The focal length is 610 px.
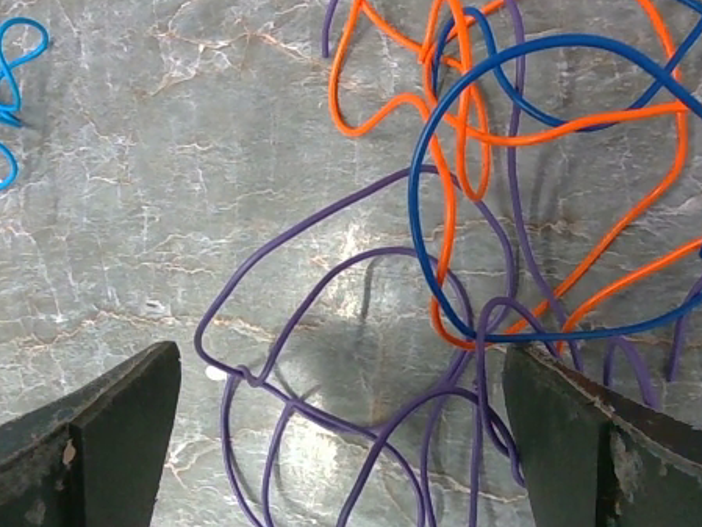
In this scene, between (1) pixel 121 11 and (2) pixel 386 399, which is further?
(1) pixel 121 11

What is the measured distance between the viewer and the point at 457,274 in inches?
6.47

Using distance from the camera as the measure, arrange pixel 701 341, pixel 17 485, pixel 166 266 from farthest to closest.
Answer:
pixel 166 266 → pixel 701 341 → pixel 17 485

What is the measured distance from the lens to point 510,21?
160 mm

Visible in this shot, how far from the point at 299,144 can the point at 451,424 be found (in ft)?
0.297

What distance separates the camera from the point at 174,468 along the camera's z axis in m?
0.195

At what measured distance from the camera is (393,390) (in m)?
0.170

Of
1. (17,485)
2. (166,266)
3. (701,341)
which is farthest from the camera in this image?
(166,266)

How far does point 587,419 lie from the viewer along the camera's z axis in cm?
9.9

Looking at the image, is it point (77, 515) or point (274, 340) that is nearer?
point (77, 515)

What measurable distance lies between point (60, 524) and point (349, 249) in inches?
4.18

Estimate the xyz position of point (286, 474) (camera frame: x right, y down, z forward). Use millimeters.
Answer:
(-19, 63, 181)

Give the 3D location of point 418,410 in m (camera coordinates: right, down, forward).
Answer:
(0.019, 0.041, 0.168)

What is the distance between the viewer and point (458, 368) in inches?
6.45

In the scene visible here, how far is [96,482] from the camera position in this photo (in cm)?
9.9

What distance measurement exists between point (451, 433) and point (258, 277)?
0.072 meters

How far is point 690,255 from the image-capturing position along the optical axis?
14.5 centimetres

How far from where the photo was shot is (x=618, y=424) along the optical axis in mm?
93

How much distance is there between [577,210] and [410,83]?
2.22 inches

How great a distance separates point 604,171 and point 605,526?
90 millimetres

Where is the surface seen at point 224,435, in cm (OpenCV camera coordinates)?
(-3.9, 5.4, 18.9)

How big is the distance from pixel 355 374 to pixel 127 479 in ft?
0.246

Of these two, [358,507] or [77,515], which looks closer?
[77,515]
